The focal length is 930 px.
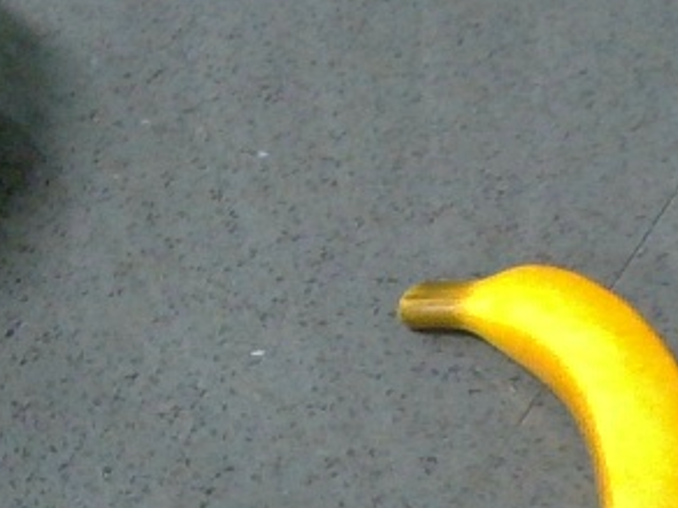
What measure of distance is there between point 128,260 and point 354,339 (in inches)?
3.79

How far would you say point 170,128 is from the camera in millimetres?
417

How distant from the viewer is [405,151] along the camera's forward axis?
396 millimetres

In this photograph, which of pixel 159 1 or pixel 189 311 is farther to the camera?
pixel 159 1

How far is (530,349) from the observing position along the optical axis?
1.002 ft

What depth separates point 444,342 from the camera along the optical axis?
1.108 ft

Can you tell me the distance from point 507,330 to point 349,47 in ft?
0.590

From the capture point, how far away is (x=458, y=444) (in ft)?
1.027

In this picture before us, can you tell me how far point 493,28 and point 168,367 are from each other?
217 mm

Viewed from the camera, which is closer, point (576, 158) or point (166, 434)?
point (166, 434)

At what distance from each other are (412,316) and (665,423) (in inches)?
4.00

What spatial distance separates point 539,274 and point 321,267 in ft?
0.294

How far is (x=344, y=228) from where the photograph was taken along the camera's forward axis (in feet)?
1.229

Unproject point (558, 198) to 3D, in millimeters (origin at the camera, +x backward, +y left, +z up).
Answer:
(-374, -90, 23)

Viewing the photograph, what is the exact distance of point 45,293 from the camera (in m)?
0.369

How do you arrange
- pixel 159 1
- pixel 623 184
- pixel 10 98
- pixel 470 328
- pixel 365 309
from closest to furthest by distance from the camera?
pixel 470 328 < pixel 365 309 < pixel 623 184 < pixel 10 98 < pixel 159 1

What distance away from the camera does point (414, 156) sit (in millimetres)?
394

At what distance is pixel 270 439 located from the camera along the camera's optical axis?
0.323 m

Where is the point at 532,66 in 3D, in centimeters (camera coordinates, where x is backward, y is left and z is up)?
(-41.9, -8.8, 8.4)

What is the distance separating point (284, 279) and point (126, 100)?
0.403 feet

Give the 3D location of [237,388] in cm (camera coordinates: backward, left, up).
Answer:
(-33.7, 3.5, -4.9)

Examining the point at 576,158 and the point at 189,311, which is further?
the point at 576,158

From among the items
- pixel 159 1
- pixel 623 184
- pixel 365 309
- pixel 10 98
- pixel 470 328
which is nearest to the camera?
pixel 470 328
